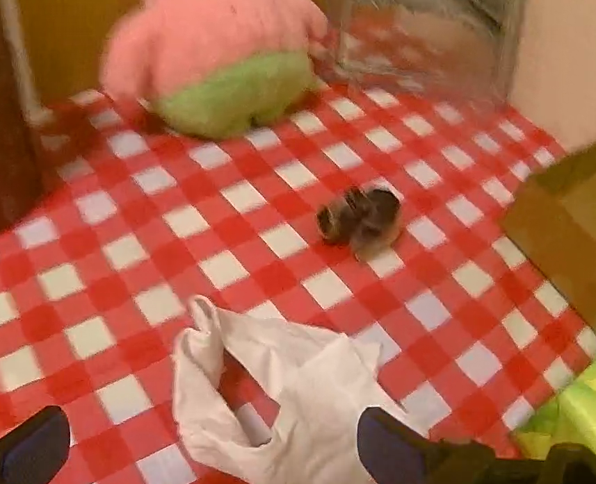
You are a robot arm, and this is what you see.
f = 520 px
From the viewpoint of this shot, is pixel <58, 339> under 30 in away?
yes
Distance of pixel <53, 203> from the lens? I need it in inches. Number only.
15.8
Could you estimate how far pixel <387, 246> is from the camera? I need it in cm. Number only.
41.2
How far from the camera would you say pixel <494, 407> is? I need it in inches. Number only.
13.0
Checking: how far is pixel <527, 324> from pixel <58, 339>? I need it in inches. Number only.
13.9
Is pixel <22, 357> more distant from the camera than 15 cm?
yes
